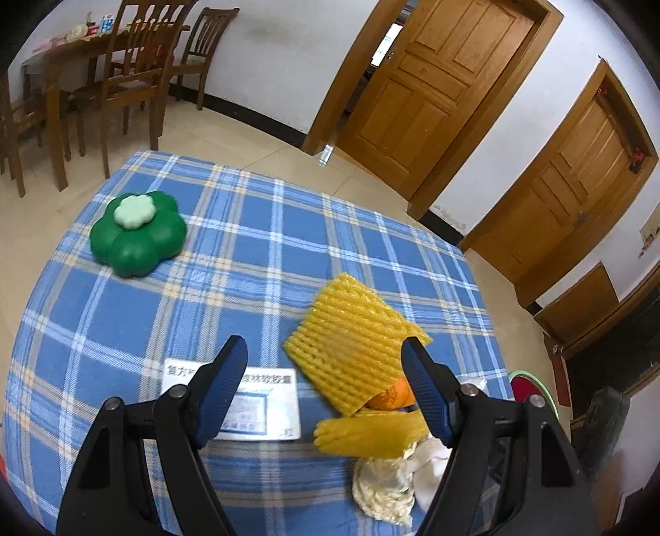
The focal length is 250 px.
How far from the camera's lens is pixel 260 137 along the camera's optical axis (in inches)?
61.16

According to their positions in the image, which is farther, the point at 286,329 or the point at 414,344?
the point at 286,329

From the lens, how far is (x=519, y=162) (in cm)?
113.9

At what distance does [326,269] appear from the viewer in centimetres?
25.8

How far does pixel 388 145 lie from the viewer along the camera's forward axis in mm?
1707

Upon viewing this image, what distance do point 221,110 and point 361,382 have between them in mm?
2151

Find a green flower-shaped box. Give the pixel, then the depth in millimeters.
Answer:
(136, 231), 160 millimeters

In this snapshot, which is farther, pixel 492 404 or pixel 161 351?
pixel 161 351

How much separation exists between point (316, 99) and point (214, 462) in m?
1.785

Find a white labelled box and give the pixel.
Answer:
(235, 399)

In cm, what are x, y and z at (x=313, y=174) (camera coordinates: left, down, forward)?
(8.2, -61.8, 150.3)

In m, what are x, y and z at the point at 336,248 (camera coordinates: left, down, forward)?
(-0.011, -0.027, 0.283)

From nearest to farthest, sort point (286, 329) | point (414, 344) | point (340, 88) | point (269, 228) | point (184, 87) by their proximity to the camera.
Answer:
point (414, 344)
point (286, 329)
point (269, 228)
point (340, 88)
point (184, 87)

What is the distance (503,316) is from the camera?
1490 millimetres

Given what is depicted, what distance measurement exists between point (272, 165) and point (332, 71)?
0.732m

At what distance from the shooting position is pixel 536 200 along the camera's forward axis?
1391mm

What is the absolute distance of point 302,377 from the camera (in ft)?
0.588

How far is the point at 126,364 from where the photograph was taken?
0.126 meters

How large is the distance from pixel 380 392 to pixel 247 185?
267mm
